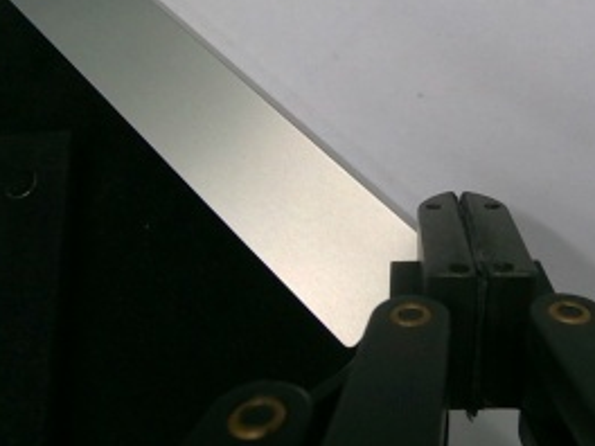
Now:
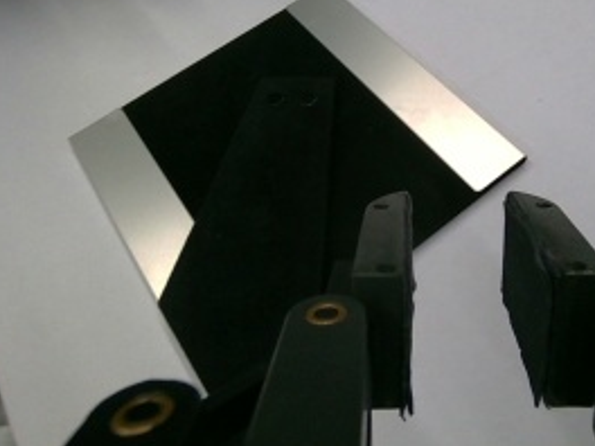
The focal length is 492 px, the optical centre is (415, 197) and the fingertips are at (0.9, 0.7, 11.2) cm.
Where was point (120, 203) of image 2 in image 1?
out of view
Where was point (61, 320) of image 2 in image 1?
out of view
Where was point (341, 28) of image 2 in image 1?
[98, 18]
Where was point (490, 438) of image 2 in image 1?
out of view
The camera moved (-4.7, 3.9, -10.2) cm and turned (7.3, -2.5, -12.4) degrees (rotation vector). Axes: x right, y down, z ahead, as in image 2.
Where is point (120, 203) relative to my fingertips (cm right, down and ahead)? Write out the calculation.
In image 1: out of view, so can't triangulate
Depth by eye ≈ 22.7 cm
Right of the camera ≈ -13.8 cm
Down from the camera ≈ 0.3 cm
From the fingertips = (right, down, depth) − fingertips = (-13.8, 0.3, 22.7) − (0.9, 0.7, 11.2) = (-14.7, -0.4, 11.5) cm
If I closed now, would that point be between the fingertips? no
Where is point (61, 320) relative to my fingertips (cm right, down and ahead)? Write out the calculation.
In image 1: out of view, so can't triangulate
Depth by eye ≈ 20.4 cm
Right of the camera ≈ -14.9 cm
Down from the camera ≈ 5.2 cm
From the fingertips = (right, down, depth) − fingertips = (-14.9, 5.2, 20.4) − (0.9, 0.7, 11.2) = (-15.8, 4.5, 9.2) cm
If I closed now, would that point be between the fingertips? no
